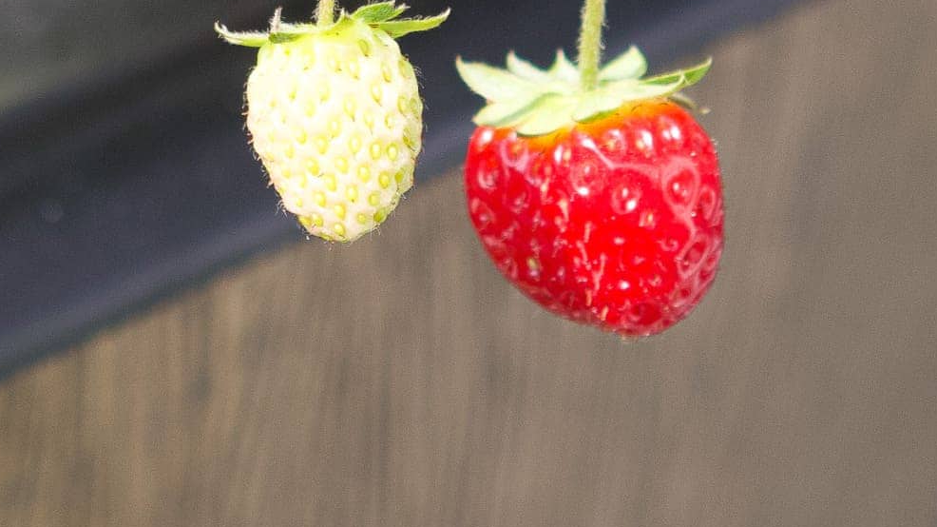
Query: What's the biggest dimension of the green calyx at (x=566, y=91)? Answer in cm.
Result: 2.1 cm
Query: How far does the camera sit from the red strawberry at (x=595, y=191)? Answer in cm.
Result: 34.8 cm
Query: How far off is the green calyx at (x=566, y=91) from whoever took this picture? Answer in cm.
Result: 36.0 cm
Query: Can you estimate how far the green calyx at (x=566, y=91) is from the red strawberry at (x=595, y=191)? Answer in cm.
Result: 1.5 cm
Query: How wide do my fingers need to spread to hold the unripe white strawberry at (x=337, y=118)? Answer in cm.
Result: 1.5 cm
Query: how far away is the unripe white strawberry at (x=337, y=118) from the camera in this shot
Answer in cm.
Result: 33.4 cm
